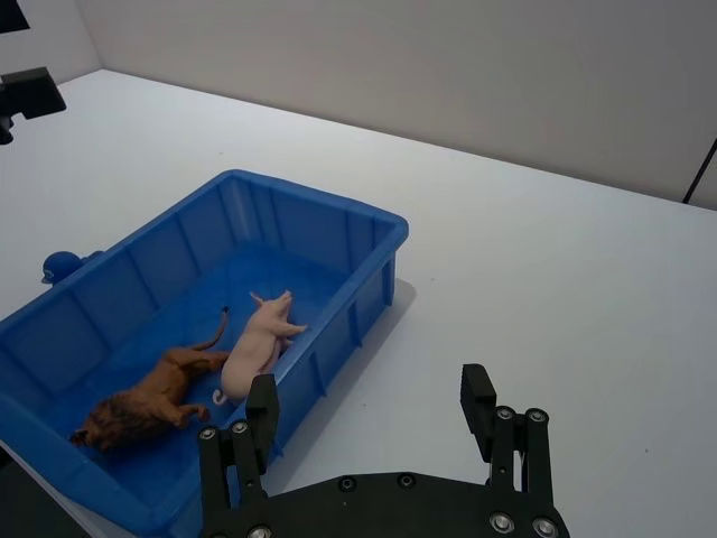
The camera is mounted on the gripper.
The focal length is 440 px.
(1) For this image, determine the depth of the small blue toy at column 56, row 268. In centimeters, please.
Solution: The z-distance from the camera to the small blue toy at column 56, row 268 is 34.6 cm.
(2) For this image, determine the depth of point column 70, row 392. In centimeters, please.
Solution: The z-distance from the camera to point column 70, row 392 is 30.2 cm.
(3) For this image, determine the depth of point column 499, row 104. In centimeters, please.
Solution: The z-distance from the camera to point column 499, row 104 is 48.2 cm.
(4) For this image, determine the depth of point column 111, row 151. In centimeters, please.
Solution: The z-distance from the camera to point column 111, row 151 is 56.9 cm.
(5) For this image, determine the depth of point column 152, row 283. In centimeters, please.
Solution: The z-distance from the camera to point column 152, row 283 is 34.1 cm.
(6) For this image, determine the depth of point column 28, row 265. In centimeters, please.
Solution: The z-distance from the camera to point column 28, row 265 is 41.2 cm.
